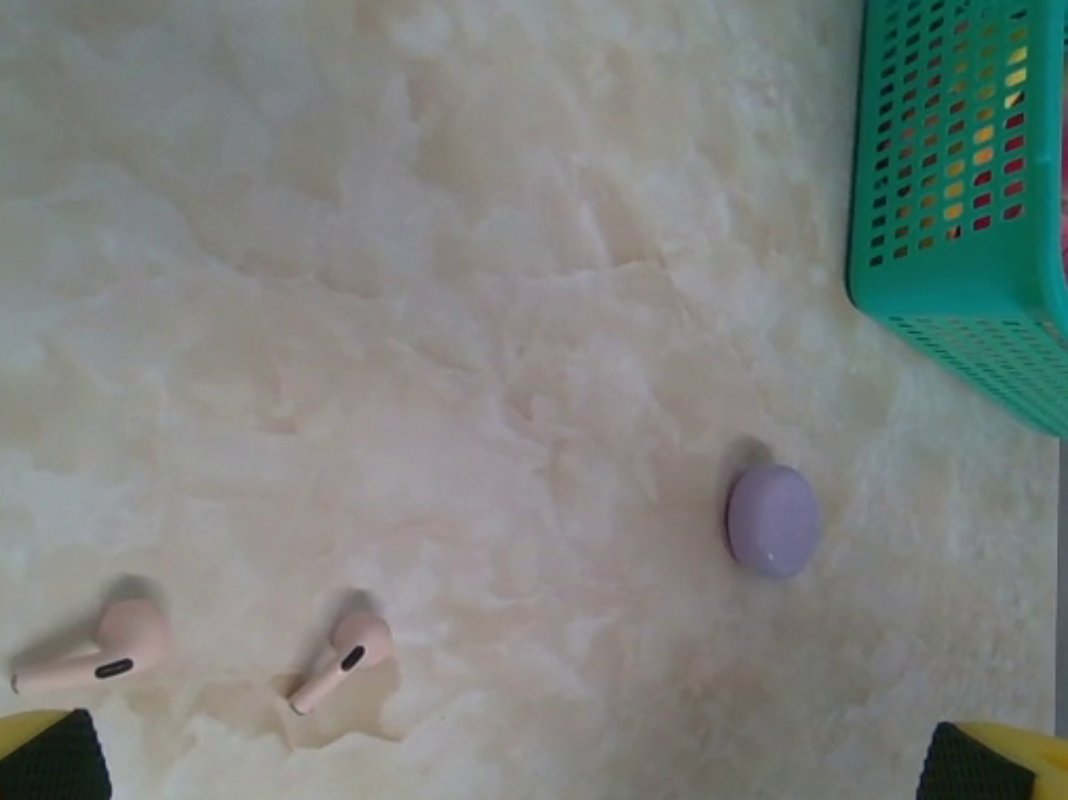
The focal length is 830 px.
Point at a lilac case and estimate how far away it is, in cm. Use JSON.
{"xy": [773, 524], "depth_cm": 33.9}
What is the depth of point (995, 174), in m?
0.355
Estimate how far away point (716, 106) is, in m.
0.361
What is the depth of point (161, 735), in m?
0.200
